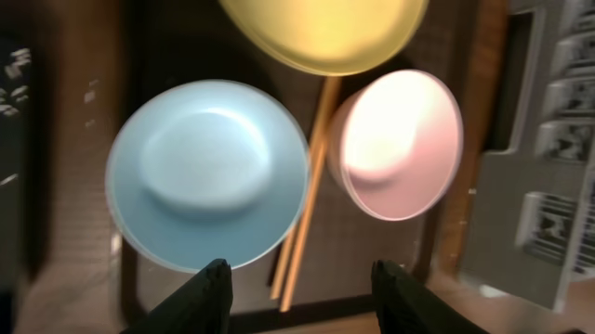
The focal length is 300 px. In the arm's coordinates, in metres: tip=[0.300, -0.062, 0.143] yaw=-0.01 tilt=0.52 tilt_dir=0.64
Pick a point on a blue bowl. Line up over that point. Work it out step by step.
Blue bowl: pixel (207, 171)
Where the gripper would land: (218, 184)
Error right in the picture ~ -0.007 m
Error up in the picture ~ 0.011 m
Picture right, in the arm's axes = (cos(yaw), sin(yaw)) = (cos(-0.01), sin(-0.01)) = (1.000, -0.010)
Picture up, in the arm's axes = (-sin(yaw), cos(yaw)) = (0.010, 1.000)
Move = error right * picture right + error up * picture up = -0.007 * (1.000, -0.010) + 0.011 * (0.010, 1.000) = (-0.007, 0.011) m
Target = tip + move = (0.300, -0.062) + (-0.007, 0.011) = (0.293, -0.051) m
Distance to move = sqrt((-0.007)**2 + 0.011**2) = 0.013 m
Lined up to begin with (within 0.02 m)? 0.013 < 0.02, so yes
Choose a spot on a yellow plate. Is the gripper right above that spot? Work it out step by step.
Yellow plate: pixel (331, 37)
Where the gripper would land: (218, 184)
Error right in the picture ~ 0.090 m
Error up in the picture ~ 0.115 m
Picture right, in the arm's axes = (cos(yaw), sin(yaw)) = (cos(-0.01), sin(-0.01)) = (1.000, -0.010)
Picture up, in the arm's axes = (-sin(yaw), cos(yaw)) = (0.010, 1.000)
Move = error right * picture right + error up * picture up = 0.090 * (1.000, -0.010) + 0.115 * (0.010, 1.000) = (0.091, 0.114) m
Target = tip + move = (0.300, -0.062) + (0.091, 0.114) = (0.391, 0.052) m
Distance to move = sqrt(0.091**2 + 0.114**2) = 0.146 m
Lined up (within 0.02 m)? 0.146 >= 0.02, so no
